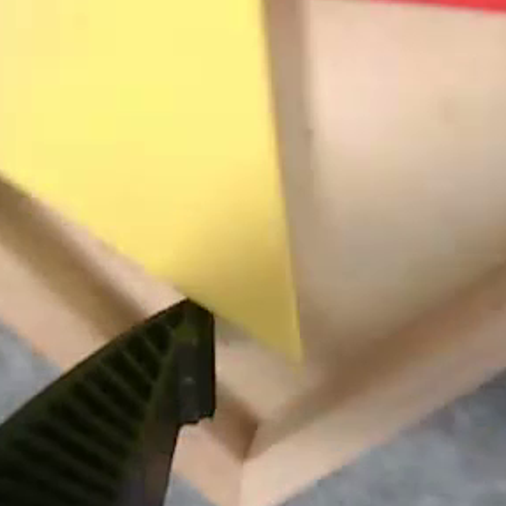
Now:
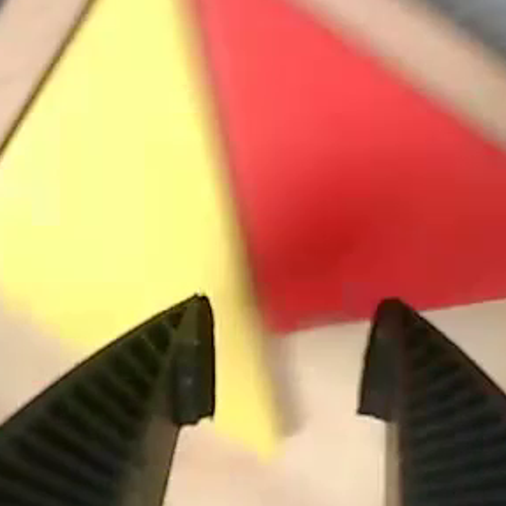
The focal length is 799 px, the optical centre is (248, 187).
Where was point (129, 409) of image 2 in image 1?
on the gripper
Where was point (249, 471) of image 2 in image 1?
[312, 81]
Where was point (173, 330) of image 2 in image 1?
on the gripper
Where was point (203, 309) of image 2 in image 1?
on the gripper
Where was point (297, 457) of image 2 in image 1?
[384, 68]
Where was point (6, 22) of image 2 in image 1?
out of view
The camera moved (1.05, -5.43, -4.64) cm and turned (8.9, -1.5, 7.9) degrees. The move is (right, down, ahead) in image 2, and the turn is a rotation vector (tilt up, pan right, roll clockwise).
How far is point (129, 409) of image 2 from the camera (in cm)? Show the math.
In image 1: it moves with the camera, so can't triangulate
Depth by eye ≈ 10.1 cm
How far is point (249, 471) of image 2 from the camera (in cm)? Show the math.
In image 1: (312, 81)
Lens distortion: small
With the camera's turn undone = (312, 81) rotated by (-8.9, 1.5, -7.9) degrees = (326, 196)
Parallax in y = 196 − 471 = -275 px
Pixels from centre = 196 − 187 = 9 px
Depth = (focal length × move down − pixels from centre × move ahead) ÷ parallax = (799 × (-5.43) − 9 × (-4.64)) ÷ (-275) = (-4338.57 − (-41.76)) ÷ (-275) = -4296.81 ÷ (-275) = 15.6 cm
